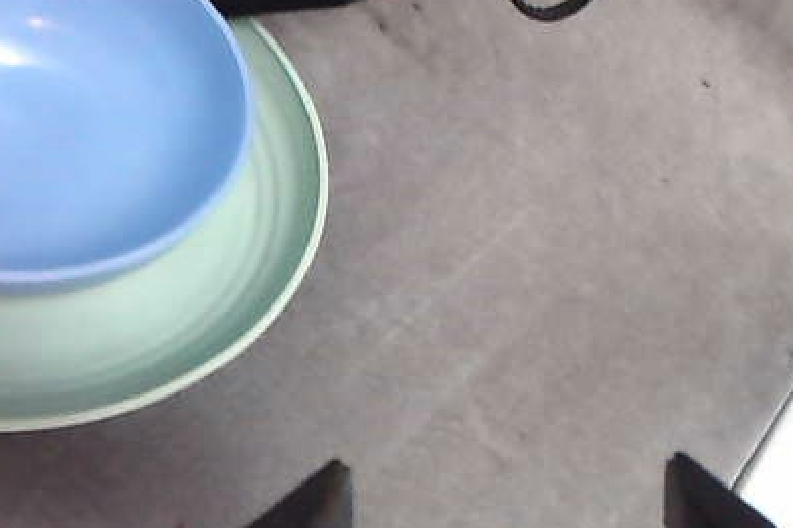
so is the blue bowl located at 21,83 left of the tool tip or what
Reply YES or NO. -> YES
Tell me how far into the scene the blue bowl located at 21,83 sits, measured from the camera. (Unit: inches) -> 12.3 inches
